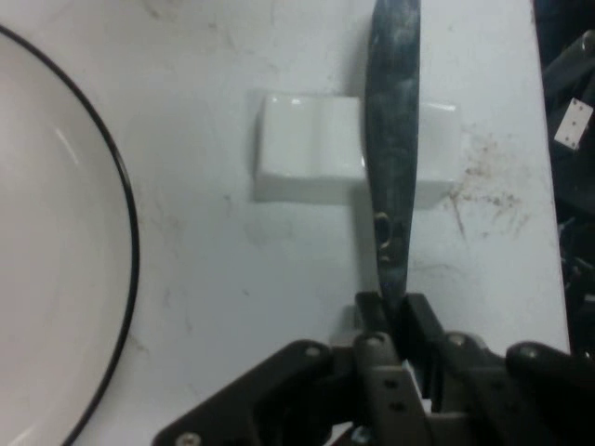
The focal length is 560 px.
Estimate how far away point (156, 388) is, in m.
0.196
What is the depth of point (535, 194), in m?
0.213
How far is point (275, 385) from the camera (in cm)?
11.8
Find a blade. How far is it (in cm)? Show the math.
Location: (393, 50)
Opposite edges: (366, 150), (417, 151)
Size in pixels = √((417 − 366)² + (151 − 150)²) = 51 px
Actual size ≈ 1.6 cm
Distance = focal length × actual size / size in pixels = 560 × 1.6 / 51 = 17.6 cm
